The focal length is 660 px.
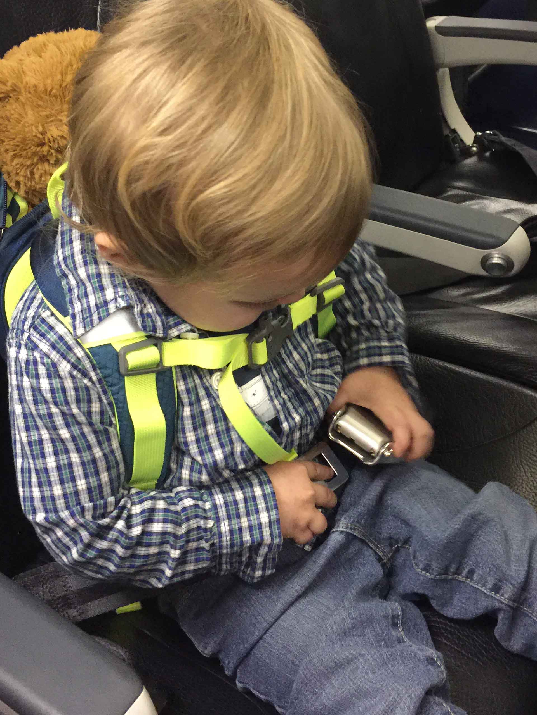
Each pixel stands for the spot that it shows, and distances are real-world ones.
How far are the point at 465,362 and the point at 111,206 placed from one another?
2.01ft

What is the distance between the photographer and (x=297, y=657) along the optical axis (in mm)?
629

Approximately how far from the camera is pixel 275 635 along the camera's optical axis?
0.65 meters

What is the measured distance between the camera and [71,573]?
2.25 ft

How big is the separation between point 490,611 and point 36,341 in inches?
20.5

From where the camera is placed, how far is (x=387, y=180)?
3.82ft

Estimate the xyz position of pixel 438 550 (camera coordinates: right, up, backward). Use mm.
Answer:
(178, -203, -690)

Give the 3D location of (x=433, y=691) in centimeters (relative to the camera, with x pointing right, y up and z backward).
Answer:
(15, -31, -60)

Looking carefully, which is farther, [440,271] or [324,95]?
[440,271]

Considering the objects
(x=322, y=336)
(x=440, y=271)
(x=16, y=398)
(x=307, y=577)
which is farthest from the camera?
(x=440, y=271)

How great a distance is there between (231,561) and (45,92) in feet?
1.58

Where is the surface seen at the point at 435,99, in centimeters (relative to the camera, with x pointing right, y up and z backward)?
(32, 49, -125)

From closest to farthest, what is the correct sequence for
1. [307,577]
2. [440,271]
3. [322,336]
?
1. [307,577]
2. [322,336]
3. [440,271]

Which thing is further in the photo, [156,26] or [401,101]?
[401,101]

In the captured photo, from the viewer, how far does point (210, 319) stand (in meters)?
0.60

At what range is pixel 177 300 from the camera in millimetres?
584

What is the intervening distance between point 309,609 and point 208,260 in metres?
0.38

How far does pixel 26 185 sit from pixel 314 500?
426mm

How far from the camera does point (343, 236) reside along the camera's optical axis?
1.69ft

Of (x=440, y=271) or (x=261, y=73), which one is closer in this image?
(x=261, y=73)

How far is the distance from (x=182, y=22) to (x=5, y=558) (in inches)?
22.7

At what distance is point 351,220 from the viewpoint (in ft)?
1.67

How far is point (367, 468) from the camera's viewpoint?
787 mm
